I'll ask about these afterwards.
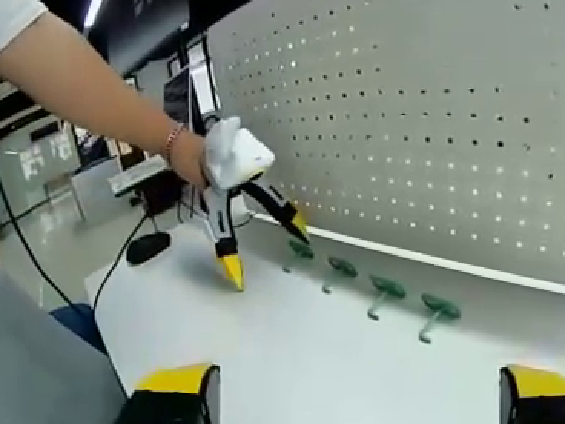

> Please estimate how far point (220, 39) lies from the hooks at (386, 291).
478 mm
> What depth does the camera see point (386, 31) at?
285 mm
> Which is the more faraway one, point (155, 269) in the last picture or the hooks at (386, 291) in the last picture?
Point (155, 269) in the last picture
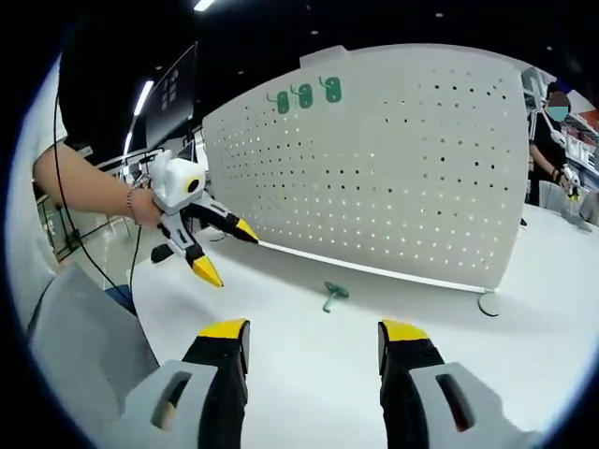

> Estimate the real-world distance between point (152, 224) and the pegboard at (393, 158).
385 mm
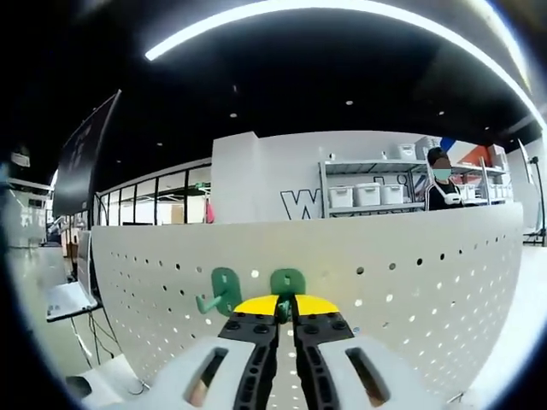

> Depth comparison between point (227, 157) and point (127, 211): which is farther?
Point (127, 211)
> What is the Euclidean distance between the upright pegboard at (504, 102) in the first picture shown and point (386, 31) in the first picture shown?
140 mm
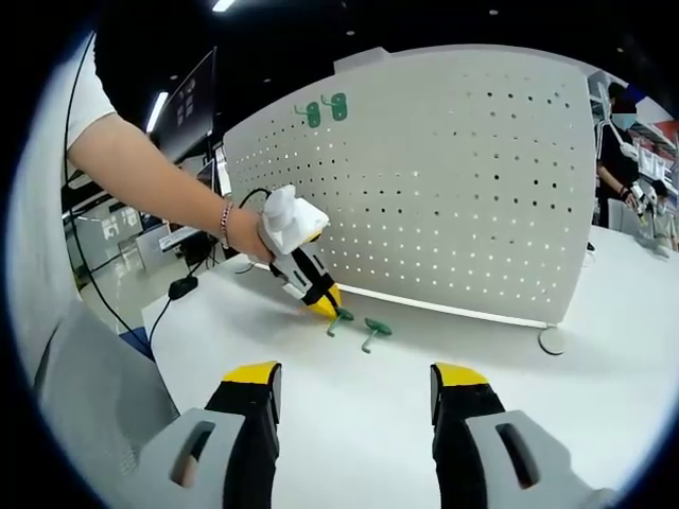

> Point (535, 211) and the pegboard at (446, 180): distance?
121 mm
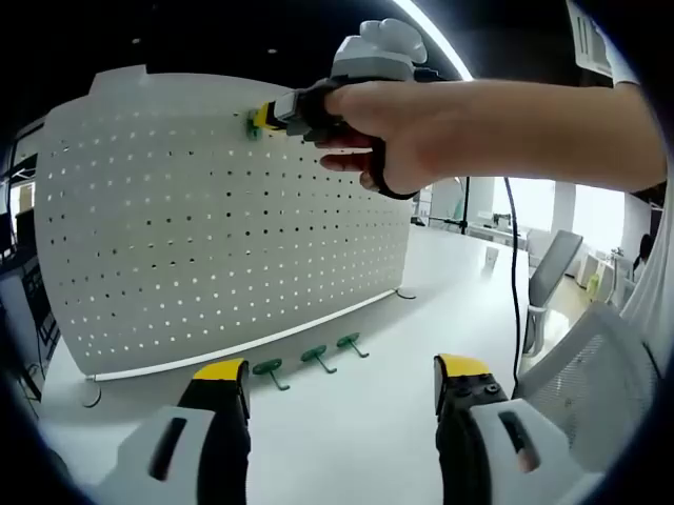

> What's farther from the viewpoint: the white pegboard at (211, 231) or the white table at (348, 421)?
The white pegboard
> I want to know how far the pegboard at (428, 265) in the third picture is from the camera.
105 mm
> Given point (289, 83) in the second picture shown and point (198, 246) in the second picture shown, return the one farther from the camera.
Point (289, 83) in the second picture shown
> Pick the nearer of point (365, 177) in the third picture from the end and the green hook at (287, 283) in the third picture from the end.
The green hook at (287, 283) in the third picture from the end
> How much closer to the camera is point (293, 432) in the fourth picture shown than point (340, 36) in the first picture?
156 mm
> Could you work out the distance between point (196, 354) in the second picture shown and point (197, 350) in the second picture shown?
3 mm
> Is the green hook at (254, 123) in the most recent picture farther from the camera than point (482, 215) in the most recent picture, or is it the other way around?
Point (482, 215) in the most recent picture
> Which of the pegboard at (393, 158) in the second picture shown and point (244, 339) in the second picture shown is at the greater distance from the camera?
The pegboard at (393, 158) in the second picture shown
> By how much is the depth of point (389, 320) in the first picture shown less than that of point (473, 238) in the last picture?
1358 mm
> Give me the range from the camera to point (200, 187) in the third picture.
3414 mm
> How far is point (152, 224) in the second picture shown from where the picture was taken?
244 mm
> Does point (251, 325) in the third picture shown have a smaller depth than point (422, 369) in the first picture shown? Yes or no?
Yes
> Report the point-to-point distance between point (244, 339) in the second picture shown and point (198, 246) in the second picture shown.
198 mm
